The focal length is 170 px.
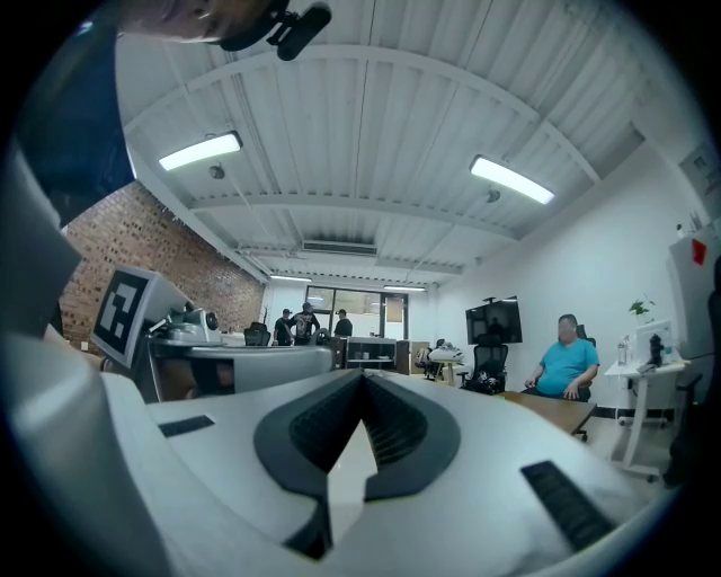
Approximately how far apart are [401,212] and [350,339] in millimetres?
1752

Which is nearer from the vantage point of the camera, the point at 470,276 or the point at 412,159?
the point at 412,159

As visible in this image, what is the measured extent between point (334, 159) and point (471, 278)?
11.600ft

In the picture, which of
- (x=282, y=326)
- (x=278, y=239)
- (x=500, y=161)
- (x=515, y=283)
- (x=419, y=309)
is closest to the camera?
(x=500, y=161)

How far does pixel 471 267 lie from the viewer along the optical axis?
3.440m

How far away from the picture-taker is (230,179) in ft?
5.194

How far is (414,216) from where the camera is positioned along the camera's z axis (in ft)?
6.909

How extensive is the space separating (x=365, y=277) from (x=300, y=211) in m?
2.469

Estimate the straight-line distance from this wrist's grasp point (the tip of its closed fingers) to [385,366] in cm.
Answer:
246.6

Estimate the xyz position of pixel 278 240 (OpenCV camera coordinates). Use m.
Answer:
(-1.592, -0.865, 3.104)

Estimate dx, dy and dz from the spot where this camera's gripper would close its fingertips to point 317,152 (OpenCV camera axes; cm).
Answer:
(-43.6, -141.9, 137.1)

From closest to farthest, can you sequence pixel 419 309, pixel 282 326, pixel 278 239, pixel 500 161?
pixel 500 161
pixel 278 239
pixel 282 326
pixel 419 309

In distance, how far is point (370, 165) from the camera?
1.615m

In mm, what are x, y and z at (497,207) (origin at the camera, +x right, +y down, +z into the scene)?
(1934, -1081, 1894)

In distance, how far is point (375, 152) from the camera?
57.71 inches

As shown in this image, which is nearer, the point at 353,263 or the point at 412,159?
the point at 412,159

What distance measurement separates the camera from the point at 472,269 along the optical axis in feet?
11.144

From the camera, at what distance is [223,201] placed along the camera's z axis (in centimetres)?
196.8

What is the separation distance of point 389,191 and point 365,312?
2.965m

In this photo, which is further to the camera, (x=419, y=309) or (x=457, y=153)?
(x=419, y=309)

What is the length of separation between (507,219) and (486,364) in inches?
88.44

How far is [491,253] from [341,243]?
119.33 inches

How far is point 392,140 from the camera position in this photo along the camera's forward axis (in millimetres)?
1315

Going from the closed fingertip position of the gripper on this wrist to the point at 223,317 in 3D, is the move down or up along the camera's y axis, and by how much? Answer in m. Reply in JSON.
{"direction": "down", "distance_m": 0.640}

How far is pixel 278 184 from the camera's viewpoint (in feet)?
6.132

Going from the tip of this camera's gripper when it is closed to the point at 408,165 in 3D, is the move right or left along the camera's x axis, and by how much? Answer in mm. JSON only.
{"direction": "right", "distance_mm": 524}

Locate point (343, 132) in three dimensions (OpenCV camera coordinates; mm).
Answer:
(-157, -1413, 1265)
